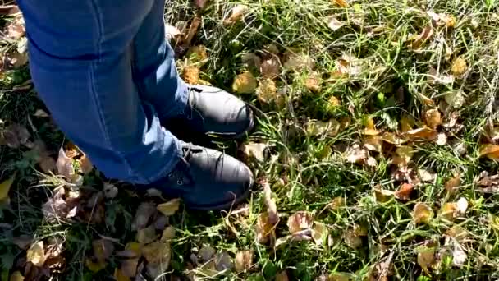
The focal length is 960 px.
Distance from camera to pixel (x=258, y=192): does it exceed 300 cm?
Nope.
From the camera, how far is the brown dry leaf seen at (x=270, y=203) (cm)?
178
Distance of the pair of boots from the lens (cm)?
173
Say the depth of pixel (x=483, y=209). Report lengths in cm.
177
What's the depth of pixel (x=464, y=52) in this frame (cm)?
193
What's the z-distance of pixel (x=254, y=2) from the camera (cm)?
198
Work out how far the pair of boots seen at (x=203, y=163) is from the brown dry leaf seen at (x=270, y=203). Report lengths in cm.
15
